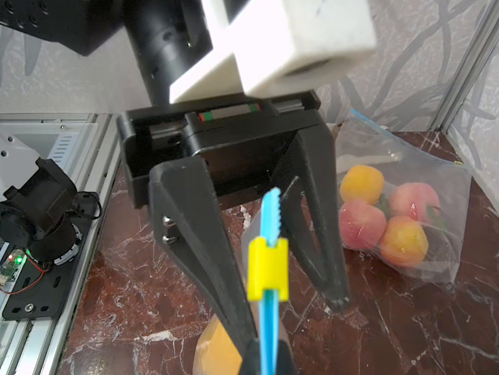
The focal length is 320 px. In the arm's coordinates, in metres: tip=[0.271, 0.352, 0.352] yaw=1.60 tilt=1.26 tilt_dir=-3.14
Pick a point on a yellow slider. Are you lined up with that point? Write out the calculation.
Yellow slider: at (266, 263)
Spot straight below the gripper: (266, 352)
Offset right in the picture ≈ -0.002 m
Offset up in the picture ≈ 0.012 m
Picture right, in the arm's axes = (cos(yaw), sin(yaw)) = (cos(1.60), sin(1.60)) = (-0.029, 1.000)
Picture up, in the arm's axes = (-sin(yaw), cos(yaw)) = (-1.000, -0.029)
Move = offset right × picture right + offset up × picture up = -0.002 × (-0.029, 1.000) + 0.012 × (-1.000, -0.029) = (-0.012, -0.002) m
Goal = tip + move = (0.271, 0.352) + (-0.012, -0.002) = (0.259, 0.350) m
Distance to move = √((-0.012)² + (-0.002)²) = 0.012 m
Lined up (within 0.02 m)? 0.012 < 0.02, so yes
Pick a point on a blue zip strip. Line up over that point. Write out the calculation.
Blue zip strip: at (269, 224)
Spot straight below the gripper: (266, 352)
Offset right in the picture ≈ 0.000 m
Offset up in the picture ≈ 0.023 m
Picture right, in the arm's axes = (cos(yaw), sin(yaw)) = (cos(1.60), sin(1.60)) = (-0.029, 1.000)
Picture up, in the arm's axes = (-sin(yaw), cos(yaw)) = (-1.000, -0.029)
Move = offset right × picture right + offset up × picture up = 0.000 × (-0.029, 1.000) + 0.023 × (-1.000, -0.029) = (-0.023, -0.001) m
Goal = tip + move = (0.271, 0.352) + (-0.023, -0.001) = (0.248, 0.351) m
Distance to move = √((-0.023)² + (-0.001)²) = 0.023 m
Already lined up (within 0.02 m)? 0.023 ≥ 0.02, so no
